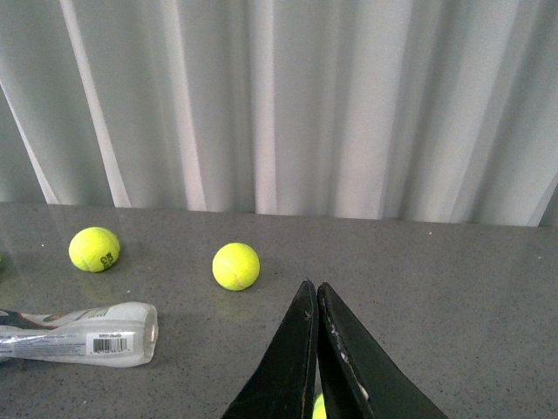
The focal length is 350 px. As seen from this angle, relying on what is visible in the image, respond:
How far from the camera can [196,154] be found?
64.5cm

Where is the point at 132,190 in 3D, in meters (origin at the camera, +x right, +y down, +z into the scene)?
(-0.293, -0.046, 0.693)

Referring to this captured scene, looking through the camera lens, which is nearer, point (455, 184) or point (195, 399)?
point (195, 399)

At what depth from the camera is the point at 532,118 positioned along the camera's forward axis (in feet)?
1.94

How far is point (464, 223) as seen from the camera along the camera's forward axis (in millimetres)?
709

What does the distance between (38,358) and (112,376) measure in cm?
7.7

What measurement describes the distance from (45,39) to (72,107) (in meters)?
0.11

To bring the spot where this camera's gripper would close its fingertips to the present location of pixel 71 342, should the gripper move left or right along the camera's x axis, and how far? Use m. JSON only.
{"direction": "left", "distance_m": 0.218}

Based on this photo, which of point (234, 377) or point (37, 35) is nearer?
point (234, 377)

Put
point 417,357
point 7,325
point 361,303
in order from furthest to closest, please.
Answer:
point 361,303 → point 417,357 → point 7,325

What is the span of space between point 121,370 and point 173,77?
0.44 meters

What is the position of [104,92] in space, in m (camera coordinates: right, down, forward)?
(-0.292, -0.201, 0.573)

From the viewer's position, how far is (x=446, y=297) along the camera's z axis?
504 mm

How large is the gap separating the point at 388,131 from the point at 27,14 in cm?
60.8

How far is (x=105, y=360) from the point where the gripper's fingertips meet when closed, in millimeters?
347

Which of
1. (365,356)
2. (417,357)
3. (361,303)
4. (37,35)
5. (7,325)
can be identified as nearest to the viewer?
(365,356)

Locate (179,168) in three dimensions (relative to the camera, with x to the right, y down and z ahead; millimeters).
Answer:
(-198, -90, 685)

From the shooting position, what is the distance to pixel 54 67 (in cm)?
58.9

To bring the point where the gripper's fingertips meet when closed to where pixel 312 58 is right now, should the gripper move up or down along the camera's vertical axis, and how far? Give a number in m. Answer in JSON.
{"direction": "up", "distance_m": 0.274}

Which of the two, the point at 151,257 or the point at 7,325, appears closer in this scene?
the point at 7,325

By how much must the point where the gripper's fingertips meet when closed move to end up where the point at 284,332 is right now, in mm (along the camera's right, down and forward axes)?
(-7, 4, -24)

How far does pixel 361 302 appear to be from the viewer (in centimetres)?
49.2

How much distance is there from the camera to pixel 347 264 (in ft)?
1.86

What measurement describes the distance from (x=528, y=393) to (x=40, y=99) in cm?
83.0

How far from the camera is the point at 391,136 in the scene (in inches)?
23.61

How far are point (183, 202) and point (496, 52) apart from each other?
24.04 inches

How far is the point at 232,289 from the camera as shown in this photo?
0.50 metres
